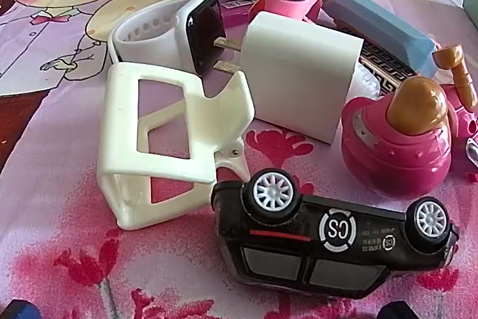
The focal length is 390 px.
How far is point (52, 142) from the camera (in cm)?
14.8
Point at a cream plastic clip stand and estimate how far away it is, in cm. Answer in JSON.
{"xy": [216, 123], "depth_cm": 12.3}
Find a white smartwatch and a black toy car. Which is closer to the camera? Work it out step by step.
White smartwatch: pixel (174, 34), depth ≈ 15.6 cm
Black toy car: pixel (284, 239), depth ≈ 9.4 cm
Depths: 9.4 < 15.6
Closer to the camera: black toy car
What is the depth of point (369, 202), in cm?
13.2
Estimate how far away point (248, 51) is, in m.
0.136
